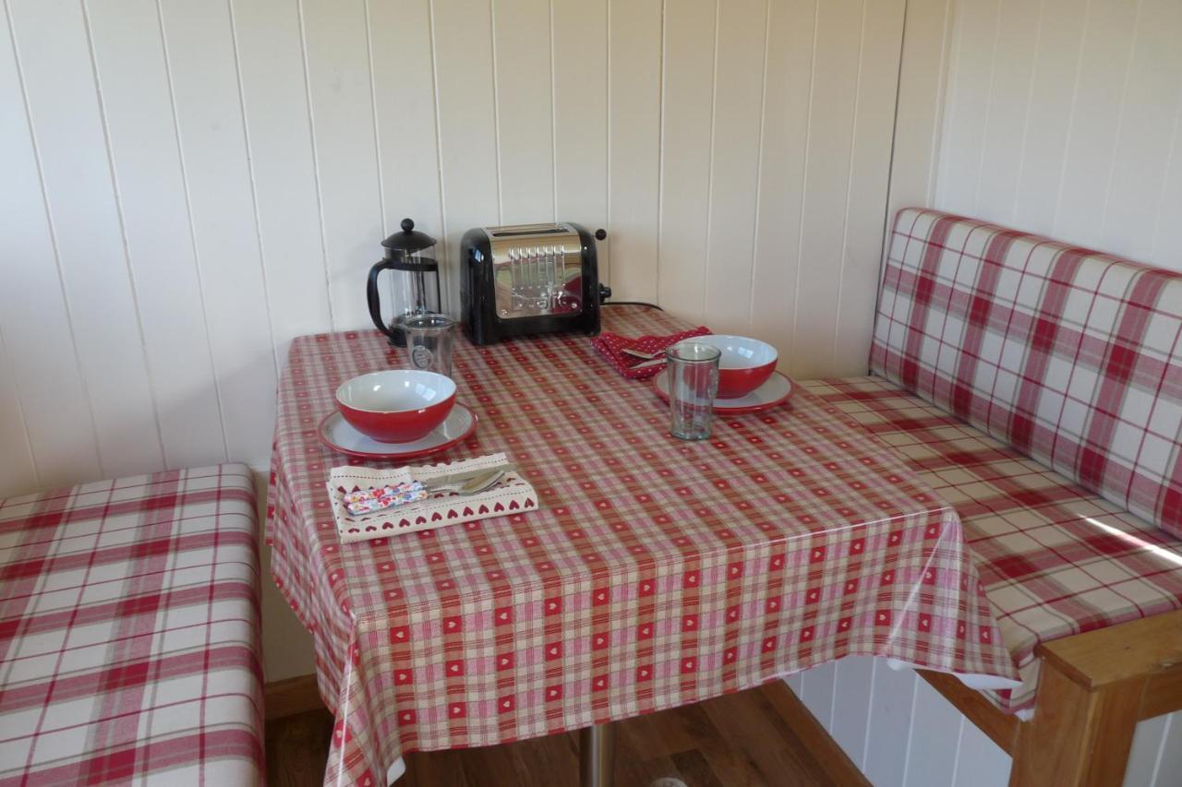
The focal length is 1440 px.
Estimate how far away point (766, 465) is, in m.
1.890
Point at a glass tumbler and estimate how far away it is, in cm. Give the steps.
Pixel: (692, 387)
Opposite edges: (691, 438), (694, 341)
Size in the image = sqrt((694 - 691)^2 + (438 - 341)^2) = 97 px
True size ≈ 13.2 cm
Depth = focal length * true size / size in the image = 1440 * 13.2 / 97 = 196.0 cm
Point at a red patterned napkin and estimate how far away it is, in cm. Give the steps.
Pixel: (641, 345)
Opposite edges: (600, 354), (709, 331)
Size in the image = sqrt((709 - 600)^2 + (354 - 331)^2) = 111 px
True size ≈ 17.7 cm
Depth = focal length * true size / size in the image = 1440 * 17.7 / 111 = 229.6 cm
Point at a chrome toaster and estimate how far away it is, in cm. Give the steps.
Pixel: (530, 280)
Opposite edges: (460, 289), (598, 273)
Size in the image = sqrt((598 - 460)^2 + (289 - 273)^2) = 139 px
True size ≈ 23.1 cm
Depth = focal length * true size / size in the image = 1440 * 23.1 / 139 = 239.3 cm
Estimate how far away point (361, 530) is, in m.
1.697
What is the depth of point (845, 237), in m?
2.813
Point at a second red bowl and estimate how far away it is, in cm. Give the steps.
Pixel: (396, 403)
Opposite edges: (337, 407), (454, 399)
Size in the image = sqrt((454 - 337)^2 + (407 - 399)^2) = 117 px
True size ≈ 16.3 cm
Depth = focal length * true size / size in the image = 1440 * 16.3 / 117 = 200.6 cm
